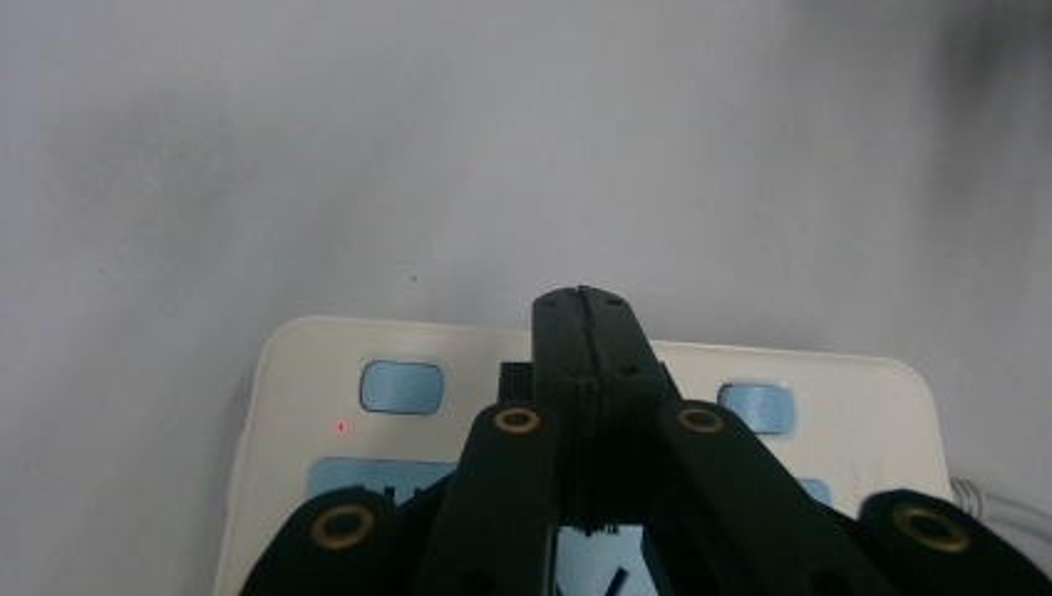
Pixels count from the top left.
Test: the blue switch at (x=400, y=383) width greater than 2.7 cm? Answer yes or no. No.
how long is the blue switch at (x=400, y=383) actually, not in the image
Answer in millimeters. About 18 mm.
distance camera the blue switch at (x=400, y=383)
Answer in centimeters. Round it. About 12 cm.
